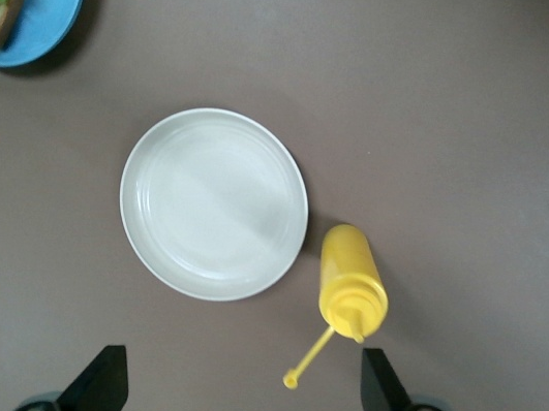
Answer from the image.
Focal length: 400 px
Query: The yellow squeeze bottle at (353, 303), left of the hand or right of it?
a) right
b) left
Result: a
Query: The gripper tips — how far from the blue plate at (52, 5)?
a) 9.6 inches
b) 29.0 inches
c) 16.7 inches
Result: c
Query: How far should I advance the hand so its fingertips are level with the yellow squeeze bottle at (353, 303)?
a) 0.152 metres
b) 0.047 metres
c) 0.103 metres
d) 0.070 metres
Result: c
